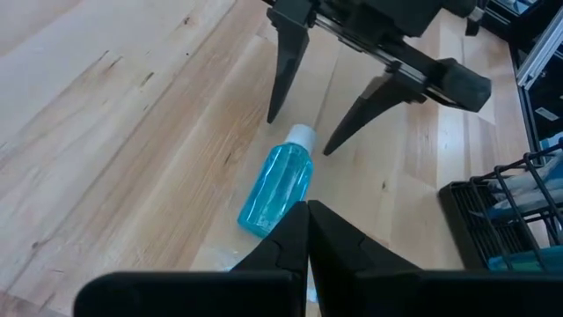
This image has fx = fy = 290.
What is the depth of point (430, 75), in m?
0.192
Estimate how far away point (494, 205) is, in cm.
24.3
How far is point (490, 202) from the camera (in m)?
0.248
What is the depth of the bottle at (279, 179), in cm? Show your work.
Actual size ≈ 3.5 cm
Edge pixels: (261, 170), (305, 192)
Size in the image = √((305 − 261)² + (192 − 170)²) = 49 px
Distance = focal length × actual size ÷ size in the image = 290 × 3.5 ÷ 49 = 20.7 cm
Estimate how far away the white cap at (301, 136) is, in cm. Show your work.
Actual size ≈ 2.1 cm
Edge pixels: (290, 130), (313, 143)
Size in the image = √((313 − 290)² + (143 − 130)²) = 26 px
Distance = focal length × actual size ÷ size in the image = 290 × 2.1 ÷ 26 = 23.4 cm
